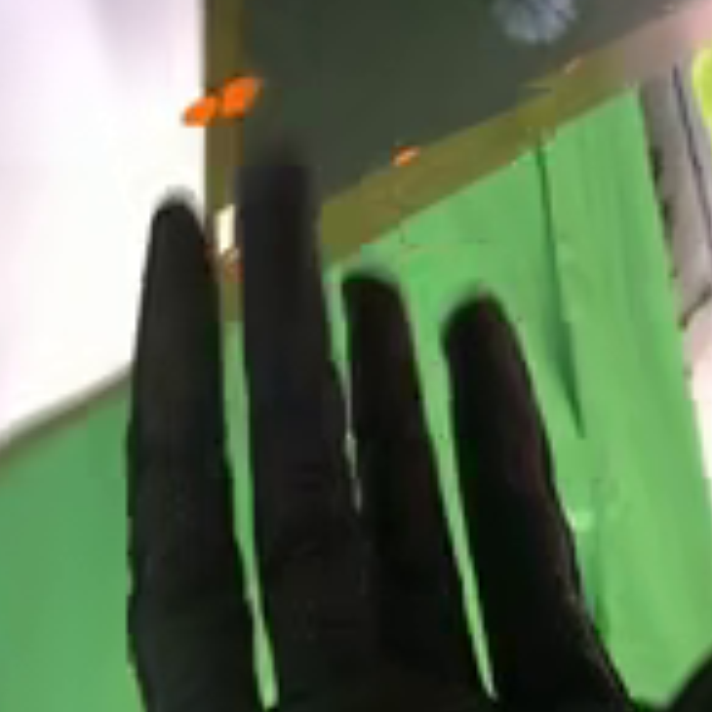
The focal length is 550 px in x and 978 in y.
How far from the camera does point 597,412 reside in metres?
1.353

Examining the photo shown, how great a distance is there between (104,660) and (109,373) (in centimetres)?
92.5

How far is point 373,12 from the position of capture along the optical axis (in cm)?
22.1

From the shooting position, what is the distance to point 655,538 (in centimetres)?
137.1

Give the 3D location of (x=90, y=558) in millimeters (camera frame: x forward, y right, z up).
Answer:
(1171, -543, -235)

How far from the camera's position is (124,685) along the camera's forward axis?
1.167 metres

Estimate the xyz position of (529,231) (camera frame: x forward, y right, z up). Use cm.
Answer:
(134.5, 43.2, 17.4)

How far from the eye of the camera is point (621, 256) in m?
1.415

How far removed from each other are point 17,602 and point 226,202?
1089 millimetres

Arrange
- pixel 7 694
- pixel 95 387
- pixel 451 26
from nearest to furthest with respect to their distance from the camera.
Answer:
pixel 451 26, pixel 95 387, pixel 7 694

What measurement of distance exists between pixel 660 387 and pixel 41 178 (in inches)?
60.72

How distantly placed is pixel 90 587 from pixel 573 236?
3.946ft

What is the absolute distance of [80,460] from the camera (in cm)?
118.1

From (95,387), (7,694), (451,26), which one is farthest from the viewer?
(7,694)

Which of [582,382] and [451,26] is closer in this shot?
[451,26]

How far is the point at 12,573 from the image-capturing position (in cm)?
113.3

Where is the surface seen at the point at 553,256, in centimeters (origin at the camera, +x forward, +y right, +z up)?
(136.2, 50.1, 14.3)

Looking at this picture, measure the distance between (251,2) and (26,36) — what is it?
0.206 feet

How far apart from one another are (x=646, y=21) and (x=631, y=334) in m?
1.103

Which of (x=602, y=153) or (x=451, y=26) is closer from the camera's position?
(x=451, y=26)

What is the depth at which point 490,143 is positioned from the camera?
17.96 inches

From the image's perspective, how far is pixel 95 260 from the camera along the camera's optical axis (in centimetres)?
25.2
